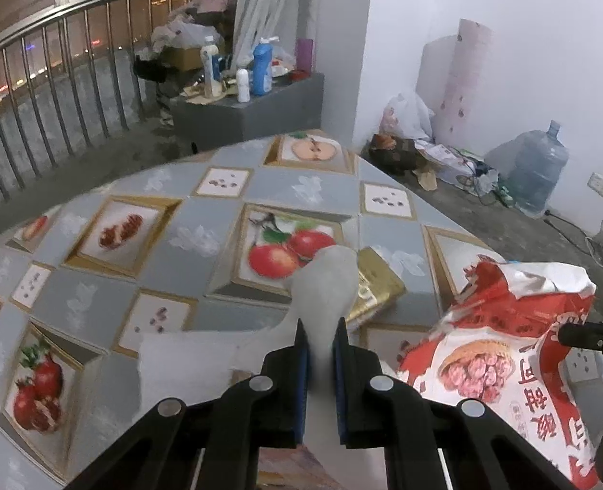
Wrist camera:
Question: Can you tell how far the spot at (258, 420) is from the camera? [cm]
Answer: 6.7cm

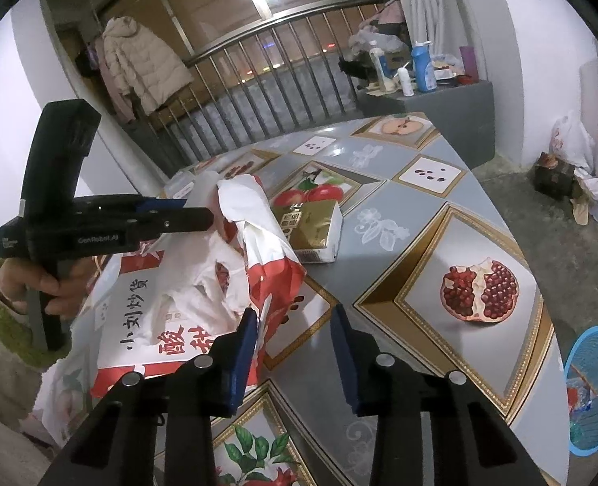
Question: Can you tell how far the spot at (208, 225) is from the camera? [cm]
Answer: 18.8cm

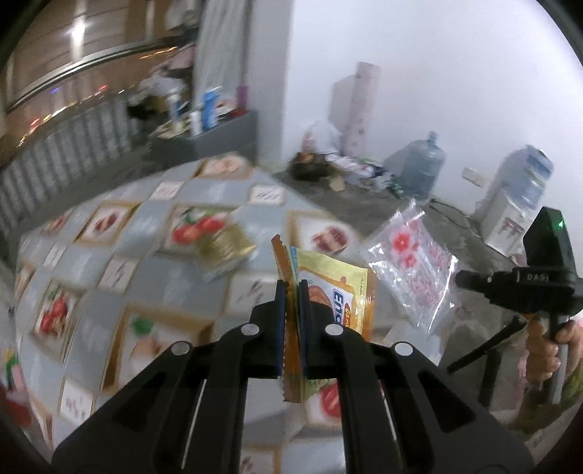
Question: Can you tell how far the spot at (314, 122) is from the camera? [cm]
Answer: 148.2cm

